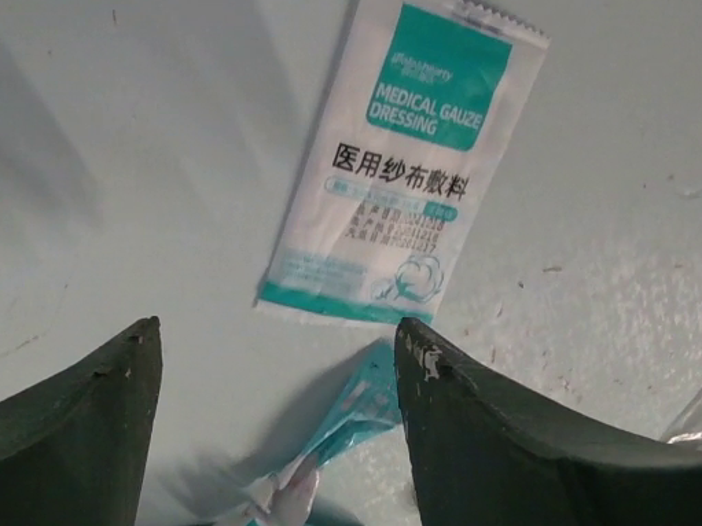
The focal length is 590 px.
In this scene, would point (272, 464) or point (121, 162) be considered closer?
point (121, 162)

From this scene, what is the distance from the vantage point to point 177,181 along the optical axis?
15.7cm

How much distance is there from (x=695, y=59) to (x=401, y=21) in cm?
9.8

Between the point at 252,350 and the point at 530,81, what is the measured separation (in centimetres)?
11.7

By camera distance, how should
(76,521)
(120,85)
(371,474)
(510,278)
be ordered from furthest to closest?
(371,474)
(510,278)
(120,85)
(76,521)

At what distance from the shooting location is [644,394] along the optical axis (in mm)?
257

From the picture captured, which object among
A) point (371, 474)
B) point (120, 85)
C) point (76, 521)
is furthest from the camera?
point (371, 474)

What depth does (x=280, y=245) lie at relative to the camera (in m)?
0.174

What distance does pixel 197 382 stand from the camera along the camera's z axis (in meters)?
0.187

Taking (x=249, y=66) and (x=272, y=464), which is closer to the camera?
(x=249, y=66)

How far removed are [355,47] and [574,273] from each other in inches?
4.50

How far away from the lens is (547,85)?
180 mm

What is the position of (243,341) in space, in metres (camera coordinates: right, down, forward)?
(-0.034, 0.025, 0.186)

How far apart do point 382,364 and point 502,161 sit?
0.076 metres

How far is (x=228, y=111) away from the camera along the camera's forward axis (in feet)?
0.503

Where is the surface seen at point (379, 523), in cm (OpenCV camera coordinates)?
(1.1, 10.6, 24.4)

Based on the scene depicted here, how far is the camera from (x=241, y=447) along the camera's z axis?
0.204 m

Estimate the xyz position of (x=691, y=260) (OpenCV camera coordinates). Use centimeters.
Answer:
(12.3, -0.1, 23.1)

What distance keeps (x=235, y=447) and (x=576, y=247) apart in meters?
0.136

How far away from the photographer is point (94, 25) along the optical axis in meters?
0.134

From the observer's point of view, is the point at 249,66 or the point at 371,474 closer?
the point at 249,66

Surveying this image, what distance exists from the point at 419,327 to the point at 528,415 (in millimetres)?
50

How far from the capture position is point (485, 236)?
19.7 cm
